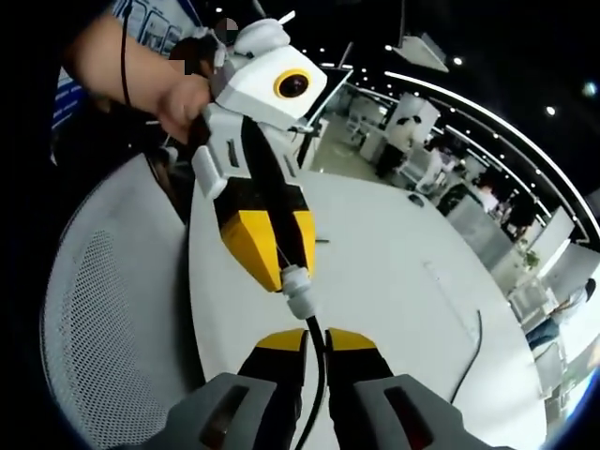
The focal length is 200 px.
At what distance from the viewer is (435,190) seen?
276.7cm

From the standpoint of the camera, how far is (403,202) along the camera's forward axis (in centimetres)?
83.3

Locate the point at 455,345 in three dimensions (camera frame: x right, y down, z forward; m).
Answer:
(0.349, 0.269, 0.318)

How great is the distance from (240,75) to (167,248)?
280 mm

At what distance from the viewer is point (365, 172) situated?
3250 mm

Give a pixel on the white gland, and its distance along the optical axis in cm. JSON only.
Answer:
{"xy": [297, 288], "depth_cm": 10.4}

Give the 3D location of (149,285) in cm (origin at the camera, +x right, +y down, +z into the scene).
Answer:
(-21.2, 7.0, 19.4)

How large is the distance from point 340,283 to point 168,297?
0.295 meters

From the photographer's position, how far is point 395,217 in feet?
2.159

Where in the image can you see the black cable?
[321, 371]

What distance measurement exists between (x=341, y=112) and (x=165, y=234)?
18.161ft

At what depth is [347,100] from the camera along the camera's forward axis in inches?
174.80

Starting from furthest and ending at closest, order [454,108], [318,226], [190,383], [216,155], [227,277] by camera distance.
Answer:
[454,108], [318,226], [227,277], [190,383], [216,155]

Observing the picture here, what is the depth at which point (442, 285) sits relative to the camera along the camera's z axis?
471 mm

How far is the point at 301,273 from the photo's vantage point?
0.108 m

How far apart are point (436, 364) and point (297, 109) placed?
0.471 metres

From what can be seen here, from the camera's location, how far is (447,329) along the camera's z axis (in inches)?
13.83

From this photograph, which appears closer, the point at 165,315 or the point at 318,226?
the point at 165,315

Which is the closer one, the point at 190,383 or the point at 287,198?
the point at 287,198
